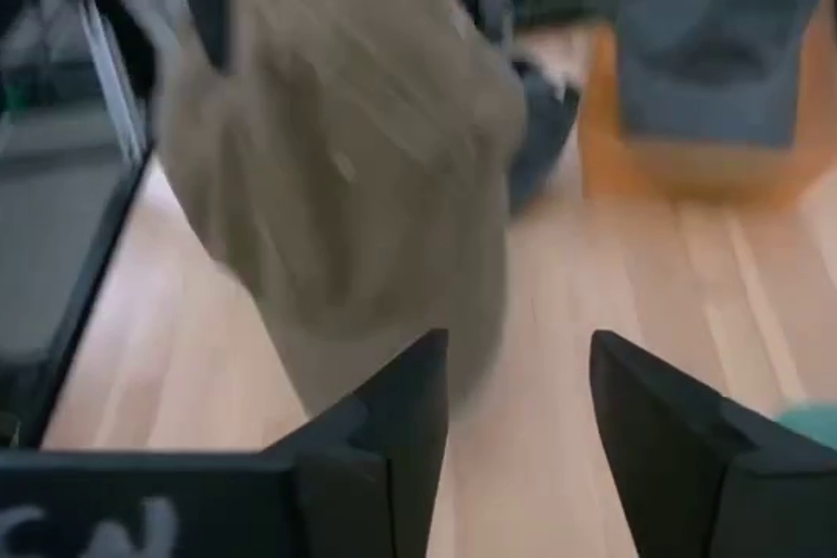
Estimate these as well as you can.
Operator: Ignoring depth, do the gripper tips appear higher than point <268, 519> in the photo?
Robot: yes
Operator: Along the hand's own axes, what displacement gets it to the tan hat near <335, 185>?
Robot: left by 0.055 m, then up by 0.026 m, then forward by 0.067 m
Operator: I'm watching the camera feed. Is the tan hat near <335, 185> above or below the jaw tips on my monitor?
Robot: above
